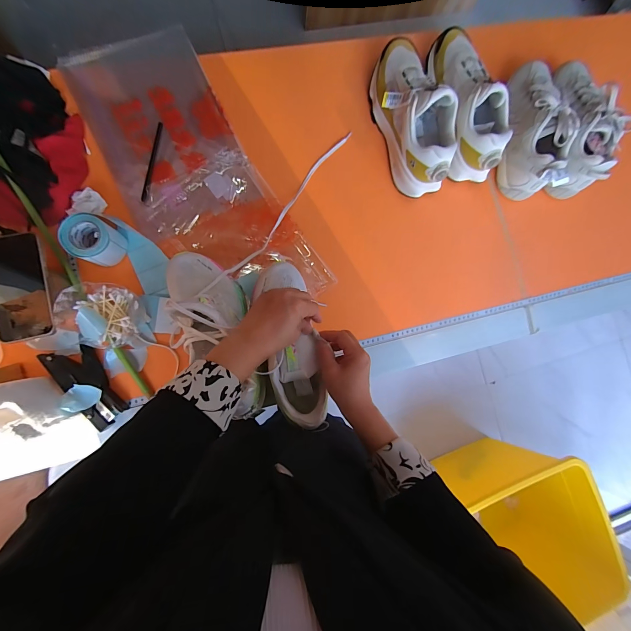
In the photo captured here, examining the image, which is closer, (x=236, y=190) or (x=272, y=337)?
(x=272, y=337)

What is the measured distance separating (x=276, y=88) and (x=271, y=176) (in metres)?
0.178

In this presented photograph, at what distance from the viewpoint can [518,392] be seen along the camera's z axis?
1.476 meters

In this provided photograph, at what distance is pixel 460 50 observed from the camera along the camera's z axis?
1.827 ft

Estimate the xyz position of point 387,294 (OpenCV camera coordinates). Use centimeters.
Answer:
(13.8, -4.1, 58.3)

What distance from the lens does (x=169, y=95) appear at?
0.549 metres

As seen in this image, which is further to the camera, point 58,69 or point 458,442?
point 458,442

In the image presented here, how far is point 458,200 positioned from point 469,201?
0.023 m

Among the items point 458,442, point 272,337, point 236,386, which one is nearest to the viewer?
point 236,386

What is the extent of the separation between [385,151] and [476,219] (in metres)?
0.225

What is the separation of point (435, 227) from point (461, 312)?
0.584ft

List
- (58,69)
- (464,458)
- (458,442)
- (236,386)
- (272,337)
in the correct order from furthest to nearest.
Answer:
(458,442) > (464,458) > (58,69) > (272,337) > (236,386)

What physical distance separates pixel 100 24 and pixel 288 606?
2.049 meters

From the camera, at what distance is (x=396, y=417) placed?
1321 mm

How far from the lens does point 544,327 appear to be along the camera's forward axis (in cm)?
147.5

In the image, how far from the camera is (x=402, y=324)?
58.4 centimetres

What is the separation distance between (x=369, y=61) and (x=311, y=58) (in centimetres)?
11.4

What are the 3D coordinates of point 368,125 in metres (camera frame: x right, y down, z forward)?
(0.103, -0.369, 0.591)

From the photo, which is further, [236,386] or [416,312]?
[416,312]

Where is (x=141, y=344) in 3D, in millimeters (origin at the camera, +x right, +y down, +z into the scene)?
(-286, 48, 501)

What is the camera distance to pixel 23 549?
208 mm

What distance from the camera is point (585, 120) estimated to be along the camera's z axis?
0.547 metres

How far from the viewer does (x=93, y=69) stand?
529mm
